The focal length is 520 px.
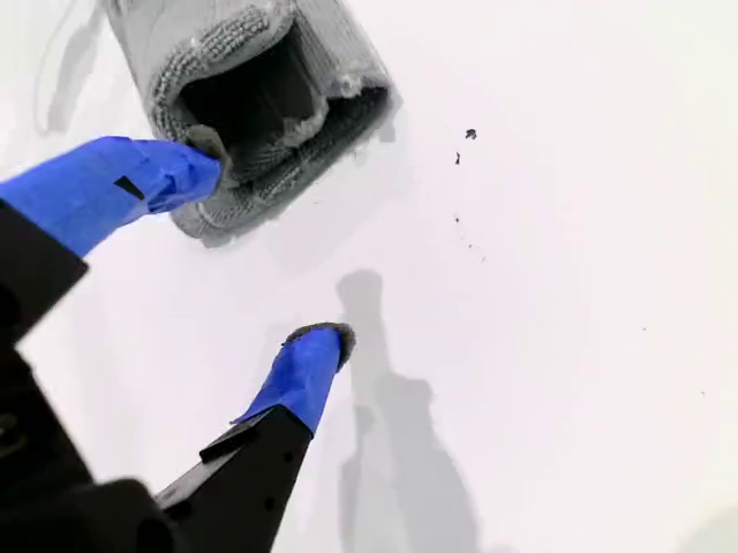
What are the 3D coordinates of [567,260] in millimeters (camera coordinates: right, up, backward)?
(55, 4, -146)

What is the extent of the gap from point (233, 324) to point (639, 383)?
0.150 m

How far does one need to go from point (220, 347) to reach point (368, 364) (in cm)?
7.3

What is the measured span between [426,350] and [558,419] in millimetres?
44

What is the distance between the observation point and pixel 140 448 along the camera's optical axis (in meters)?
0.236

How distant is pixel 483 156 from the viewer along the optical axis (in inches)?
6.55

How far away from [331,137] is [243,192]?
0.041 metres

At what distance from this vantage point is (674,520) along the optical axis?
4.93 inches

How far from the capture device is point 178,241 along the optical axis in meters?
0.244

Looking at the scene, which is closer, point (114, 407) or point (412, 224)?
point (412, 224)

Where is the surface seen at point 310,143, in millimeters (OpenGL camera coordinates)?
(-23, 50, -196)

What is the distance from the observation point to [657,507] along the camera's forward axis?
0.127 meters

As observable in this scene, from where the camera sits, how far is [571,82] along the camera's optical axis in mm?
155

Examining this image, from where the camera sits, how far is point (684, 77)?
13.9cm

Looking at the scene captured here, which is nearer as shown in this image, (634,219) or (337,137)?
(634,219)

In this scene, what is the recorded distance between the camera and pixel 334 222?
0.195m

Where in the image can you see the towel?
[346,69]

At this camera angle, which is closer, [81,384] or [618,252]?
[618,252]
